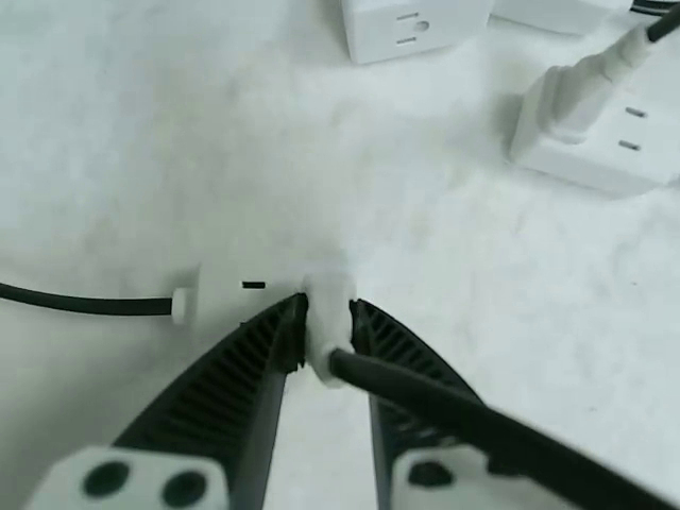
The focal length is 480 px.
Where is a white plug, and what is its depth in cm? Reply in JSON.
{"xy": [386, 29], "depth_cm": 15.7}
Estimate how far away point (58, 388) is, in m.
0.152
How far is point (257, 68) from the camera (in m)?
0.173
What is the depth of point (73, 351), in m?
0.154
